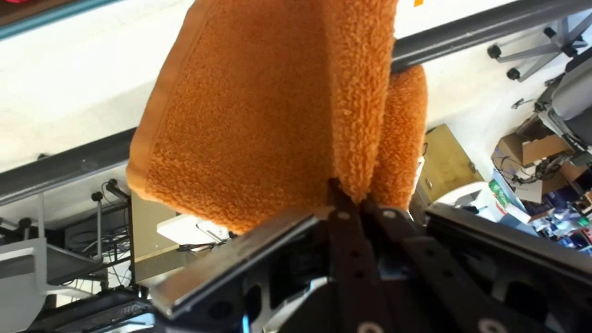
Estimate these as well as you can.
Taking depth into account, the spot at pixel 240,87 and the spot at pixel 106,94 are 1.50 m apart.
The 3D distance between the spot at pixel 147,83 and the spot at pixel 210,65 comes to 1.43 m.
Along the camera's viewing axis, the spot at pixel 106,94 is 1.44 m out.
The estimated depth of the spot at pixel 59,174 from the camera is 0.22 m.
